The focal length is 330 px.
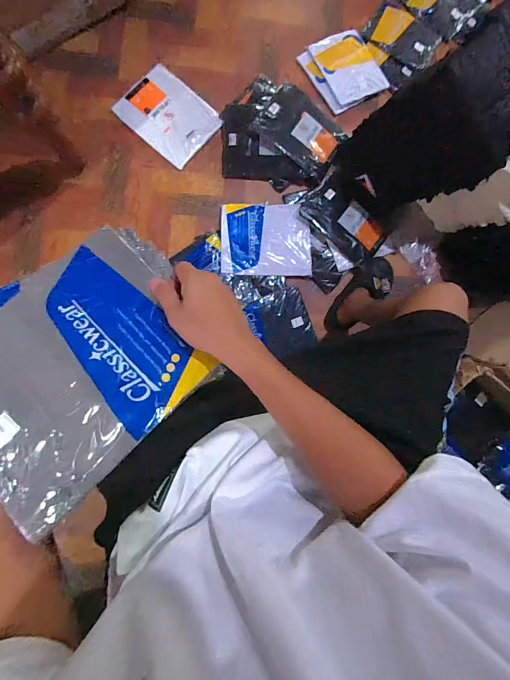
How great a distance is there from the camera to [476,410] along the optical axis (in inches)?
33.26

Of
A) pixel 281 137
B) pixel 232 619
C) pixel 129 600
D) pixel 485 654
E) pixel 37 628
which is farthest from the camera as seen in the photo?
pixel 281 137

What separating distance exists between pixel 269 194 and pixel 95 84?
0.642 meters

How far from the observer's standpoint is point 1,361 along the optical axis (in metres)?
0.376

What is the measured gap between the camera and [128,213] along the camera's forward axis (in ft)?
3.162

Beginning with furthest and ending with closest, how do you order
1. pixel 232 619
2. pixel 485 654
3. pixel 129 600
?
1. pixel 129 600
2. pixel 232 619
3. pixel 485 654

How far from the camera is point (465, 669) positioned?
19.0 centimetres

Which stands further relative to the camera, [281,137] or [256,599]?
[281,137]

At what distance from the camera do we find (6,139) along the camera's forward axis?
2.742 feet

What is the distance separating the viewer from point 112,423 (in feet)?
1.232

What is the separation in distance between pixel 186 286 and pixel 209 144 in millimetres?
823

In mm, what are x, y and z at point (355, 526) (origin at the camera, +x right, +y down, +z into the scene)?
(93, 163, 320)

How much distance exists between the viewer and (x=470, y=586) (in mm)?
227

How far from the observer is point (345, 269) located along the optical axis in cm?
97.8

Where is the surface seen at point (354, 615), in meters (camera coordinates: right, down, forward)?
(0.069, 0.183, 0.248)

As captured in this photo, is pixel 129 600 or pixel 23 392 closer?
pixel 129 600

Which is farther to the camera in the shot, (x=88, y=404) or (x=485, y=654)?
(x=88, y=404)

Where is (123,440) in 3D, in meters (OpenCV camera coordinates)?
(-0.135, 0.099, 0.373)

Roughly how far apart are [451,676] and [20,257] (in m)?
1.162

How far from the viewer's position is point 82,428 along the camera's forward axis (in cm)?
37.8

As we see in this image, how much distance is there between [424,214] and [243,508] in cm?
99.7

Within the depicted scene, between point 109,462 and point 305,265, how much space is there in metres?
0.759

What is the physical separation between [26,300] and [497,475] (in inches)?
40.90
